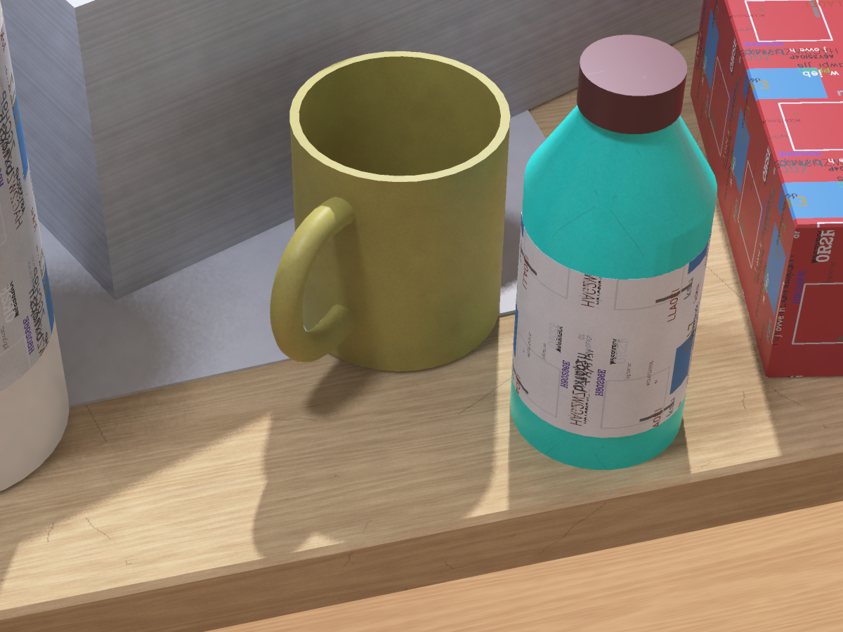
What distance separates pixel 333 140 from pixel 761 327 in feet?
0.520

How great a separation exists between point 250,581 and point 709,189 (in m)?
0.182

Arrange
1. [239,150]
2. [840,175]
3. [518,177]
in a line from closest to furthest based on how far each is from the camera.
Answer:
[840,175], [239,150], [518,177]

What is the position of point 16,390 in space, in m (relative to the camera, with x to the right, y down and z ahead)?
(-0.123, 0.022, 0.543)

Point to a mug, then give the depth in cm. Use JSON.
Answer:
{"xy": [393, 233], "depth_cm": 56.3}

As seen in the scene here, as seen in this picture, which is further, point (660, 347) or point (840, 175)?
point (840, 175)

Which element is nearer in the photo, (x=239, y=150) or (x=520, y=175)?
(x=239, y=150)

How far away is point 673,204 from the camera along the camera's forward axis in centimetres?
51.0

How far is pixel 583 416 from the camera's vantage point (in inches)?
21.97

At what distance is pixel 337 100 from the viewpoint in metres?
0.601

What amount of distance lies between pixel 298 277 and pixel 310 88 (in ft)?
0.242

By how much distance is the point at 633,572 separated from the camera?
1.454 m

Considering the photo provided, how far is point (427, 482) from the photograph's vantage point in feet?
1.865

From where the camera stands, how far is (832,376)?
1.988ft

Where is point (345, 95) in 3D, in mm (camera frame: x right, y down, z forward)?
(-25, -74, 602)

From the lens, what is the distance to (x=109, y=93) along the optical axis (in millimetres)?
574

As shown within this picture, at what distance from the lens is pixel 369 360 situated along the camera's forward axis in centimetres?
60.2

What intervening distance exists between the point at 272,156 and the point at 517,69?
114mm
